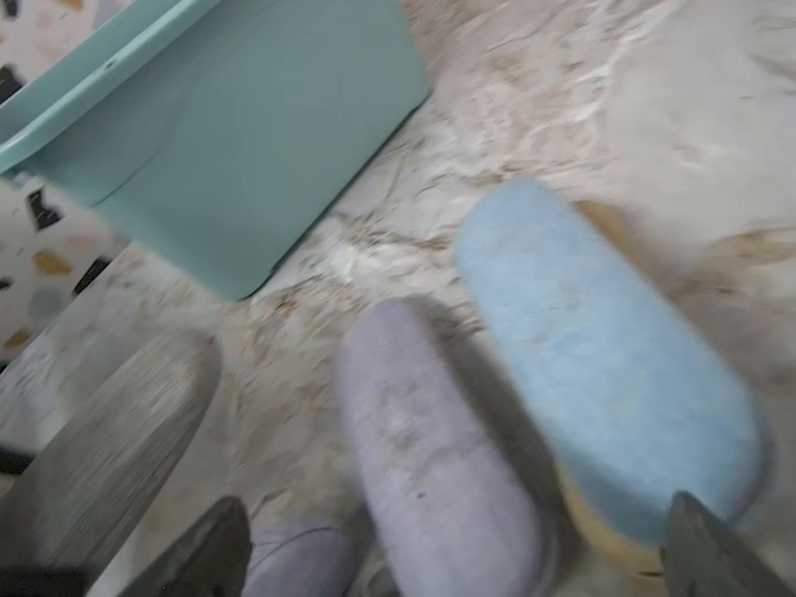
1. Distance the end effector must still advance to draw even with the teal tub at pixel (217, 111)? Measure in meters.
0.260
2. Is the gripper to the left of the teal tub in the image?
No
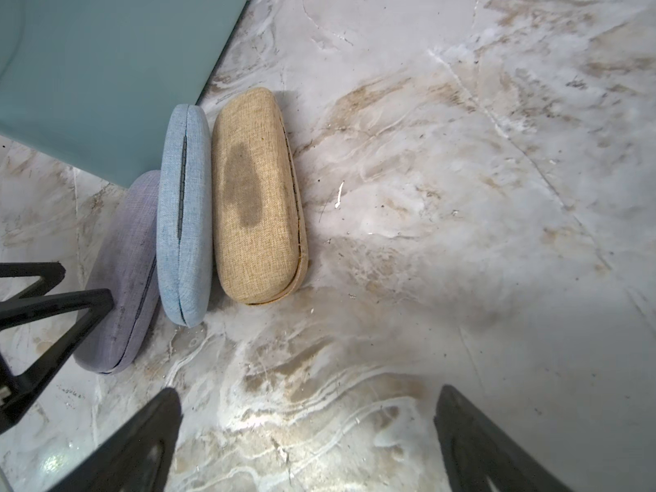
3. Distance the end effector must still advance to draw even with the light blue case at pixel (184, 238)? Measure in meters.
0.097
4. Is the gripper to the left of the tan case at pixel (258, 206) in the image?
No
